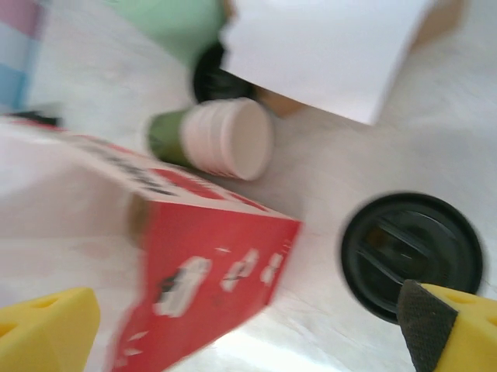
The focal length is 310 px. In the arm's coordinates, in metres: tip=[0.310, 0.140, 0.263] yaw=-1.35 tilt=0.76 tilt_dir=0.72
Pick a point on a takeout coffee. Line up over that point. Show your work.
Takeout coffee: pixel (408, 252)
Going straight down, the gripper lands at: (350, 260)
Offset right in the image ≈ 0.050 m
Offset up in the image ≈ 0.011 m
Image right, in the arm's axes = (cos(yaw), sin(yaw)) = (cos(-1.35), sin(-1.35)) = (0.219, -0.976)
Image up, in the arm's axes = (-sin(yaw), cos(yaw)) = (0.976, 0.219)
Move = offset right · image right + offset up · image up = 0.050 · (0.219, -0.976) + 0.011 · (0.976, 0.219) = (0.022, -0.046) m
New position = tip + move = (0.310, 0.140) + (0.022, -0.046) = (0.332, 0.094) m
Distance to move = √(0.022² + (-0.046)²) = 0.051 m
Already lined up (within 0.02 m)? 0.051 ≥ 0.02, so no
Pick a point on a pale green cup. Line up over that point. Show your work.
Pale green cup: pixel (175, 23)
Going straight down, the gripper lands at: (350, 260)
Offset right in the image ≈ -0.163 m
Offset up in the image ≈ 0.273 m
Image right, in the arm's axes = (cos(yaw), sin(yaw)) = (cos(-1.35), sin(-1.35)) = (0.219, -0.976)
Image up, in the arm's axes = (-sin(yaw), cos(yaw)) = (0.976, 0.219)
Move = offset right · image right + offset up · image up = -0.163 · (0.219, -0.976) + 0.273 · (0.976, 0.219) = (0.231, 0.219) m
New position = tip + move = (0.310, 0.140) + (0.231, 0.219) = (0.541, 0.359) m
Distance to move = √(0.231² + 0.219²) = 0.318 m
Already lined up (within 0.02 m)? 0.318 ≥ 0.02, so no
